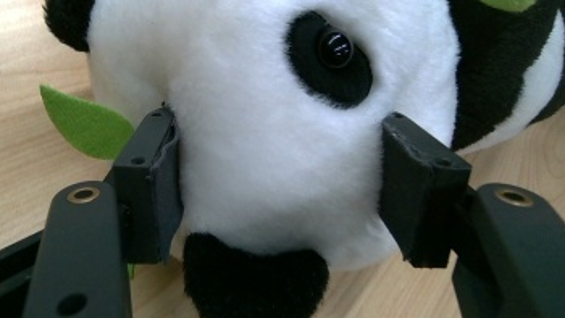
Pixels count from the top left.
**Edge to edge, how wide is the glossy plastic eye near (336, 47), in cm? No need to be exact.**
1

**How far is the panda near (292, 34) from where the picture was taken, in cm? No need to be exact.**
9

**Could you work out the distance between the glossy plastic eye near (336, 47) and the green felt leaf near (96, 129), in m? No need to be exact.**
0.09

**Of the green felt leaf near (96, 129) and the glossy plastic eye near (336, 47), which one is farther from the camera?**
green felt leaf

